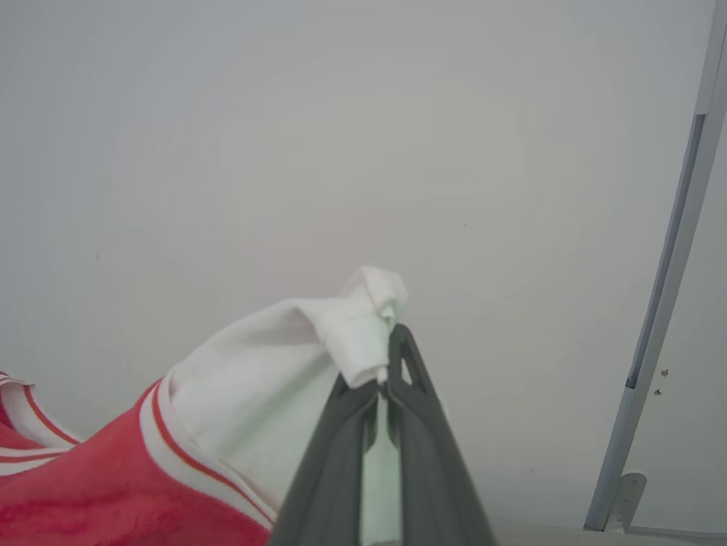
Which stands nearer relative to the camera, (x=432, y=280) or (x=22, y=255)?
(x=432, y=280)

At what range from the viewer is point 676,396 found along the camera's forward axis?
563 mm

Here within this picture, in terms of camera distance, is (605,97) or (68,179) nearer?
(605,97)

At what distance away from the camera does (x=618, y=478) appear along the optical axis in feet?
2.075

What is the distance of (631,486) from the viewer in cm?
63.6

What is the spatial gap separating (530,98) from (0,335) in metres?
0.952

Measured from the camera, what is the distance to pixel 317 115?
0.458m

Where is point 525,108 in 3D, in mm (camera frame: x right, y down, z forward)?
(184, -186, 418)

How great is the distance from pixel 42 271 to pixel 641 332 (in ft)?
3.007

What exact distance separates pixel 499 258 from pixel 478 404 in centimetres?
23.9

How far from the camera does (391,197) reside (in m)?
0.480

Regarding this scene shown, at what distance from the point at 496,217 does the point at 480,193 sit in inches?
1.44

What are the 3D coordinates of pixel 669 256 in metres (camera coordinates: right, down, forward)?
(0.405, -0.021, 0.478)

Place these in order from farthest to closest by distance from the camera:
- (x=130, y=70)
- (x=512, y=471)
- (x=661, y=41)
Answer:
(x=512, y=471) → (x=130, y=70) → (x=661, y=41)

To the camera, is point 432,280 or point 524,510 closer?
point 432,280

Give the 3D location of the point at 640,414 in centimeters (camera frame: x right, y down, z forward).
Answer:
(44.6, 22.8, 58.3)

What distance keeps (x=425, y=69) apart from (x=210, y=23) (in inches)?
10.14

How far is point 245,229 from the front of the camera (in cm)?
52.9

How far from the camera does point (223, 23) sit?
0.436 m

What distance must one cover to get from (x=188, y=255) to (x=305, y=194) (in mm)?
204

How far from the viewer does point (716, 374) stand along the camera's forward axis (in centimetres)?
53.9

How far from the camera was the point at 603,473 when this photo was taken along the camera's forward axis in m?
0.600

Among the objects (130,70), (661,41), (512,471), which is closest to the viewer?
(661,41)
